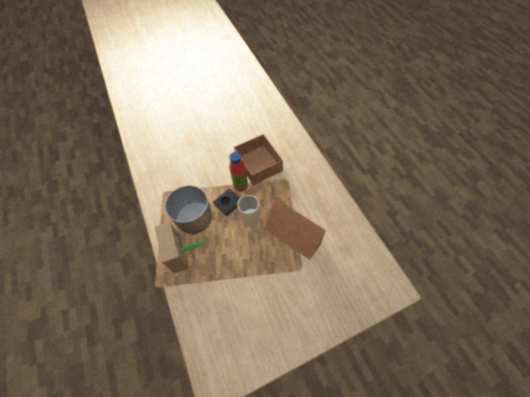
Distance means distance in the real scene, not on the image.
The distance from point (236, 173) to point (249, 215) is 4.8 inches.
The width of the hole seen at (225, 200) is 1.1 inches.
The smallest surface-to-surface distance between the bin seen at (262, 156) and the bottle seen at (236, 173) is 0.3 inches.
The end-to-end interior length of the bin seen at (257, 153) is 4.5 inches.
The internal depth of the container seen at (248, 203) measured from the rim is 3.1 inches.
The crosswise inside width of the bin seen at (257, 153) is 4.0 inches.
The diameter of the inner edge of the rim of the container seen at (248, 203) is 2.1 inches.
